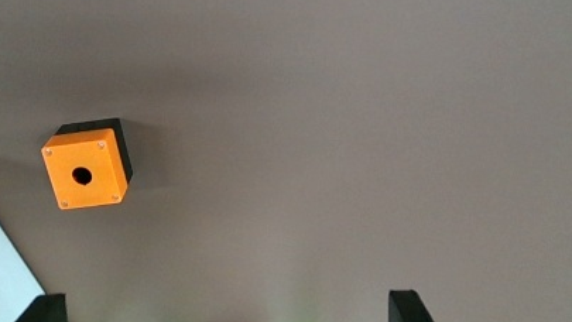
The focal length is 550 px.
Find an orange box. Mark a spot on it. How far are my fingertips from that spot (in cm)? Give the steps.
Where the fingertips would meet: at (228, 301), depth: about 16.4 cm
Orange box: at (86, 157), depth: about 59.0 cm
Ahead = object depth - fingertip depth = 59.0 - 16.4 = 42.6 cm
Right of the fingertips: about -18.1 cm
Down from the fingertips: about 0.0 cm
Distance = sqrt(ahead^2 + right^2 + down^2) = sqrt(42.6^2 + (-18.1)^2 + 0.0^2) = 46.3 cm
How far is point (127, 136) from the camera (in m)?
0.650
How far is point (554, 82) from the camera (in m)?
0.629
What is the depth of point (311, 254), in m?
0.712
